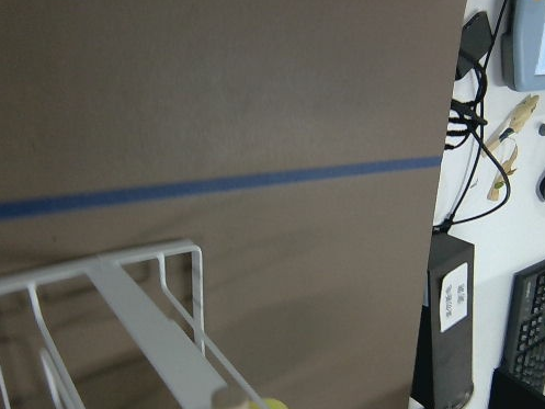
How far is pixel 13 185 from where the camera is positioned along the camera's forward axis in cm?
28.1

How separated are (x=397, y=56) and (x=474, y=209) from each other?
0.367 metres

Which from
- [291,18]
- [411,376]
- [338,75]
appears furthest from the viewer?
[411,376]

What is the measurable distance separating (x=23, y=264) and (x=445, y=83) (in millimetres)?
362

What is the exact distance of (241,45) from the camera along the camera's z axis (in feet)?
1.091

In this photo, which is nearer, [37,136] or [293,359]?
[37,136]

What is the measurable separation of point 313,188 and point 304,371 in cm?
17.1

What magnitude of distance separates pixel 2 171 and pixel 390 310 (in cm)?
36.3

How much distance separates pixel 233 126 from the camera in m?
0.345

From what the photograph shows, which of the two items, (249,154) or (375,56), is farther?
(375,56)

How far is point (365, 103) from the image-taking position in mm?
404

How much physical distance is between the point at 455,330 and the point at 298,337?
29.6 centimetres

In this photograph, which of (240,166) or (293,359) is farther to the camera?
(293,359)

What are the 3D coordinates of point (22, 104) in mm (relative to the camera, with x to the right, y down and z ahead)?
(-133, -53, 273)

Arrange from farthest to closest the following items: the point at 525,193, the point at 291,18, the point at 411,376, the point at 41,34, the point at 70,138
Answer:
the point at 525,193 → the point at 411,376 → the point at 291,18 → the point at 70,138 → the point at 41,34

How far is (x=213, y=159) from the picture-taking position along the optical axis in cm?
34.4

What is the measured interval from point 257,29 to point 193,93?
0.061 m

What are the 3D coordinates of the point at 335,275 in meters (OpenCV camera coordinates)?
(0.054, 0.062, 0.438)

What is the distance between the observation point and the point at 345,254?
439 mm

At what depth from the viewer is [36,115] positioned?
27.8cm

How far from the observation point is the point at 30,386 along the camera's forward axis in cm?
31.4

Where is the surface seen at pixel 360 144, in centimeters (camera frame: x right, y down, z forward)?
(7.1, -4.9, 41.3)

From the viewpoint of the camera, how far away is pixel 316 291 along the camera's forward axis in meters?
0.432
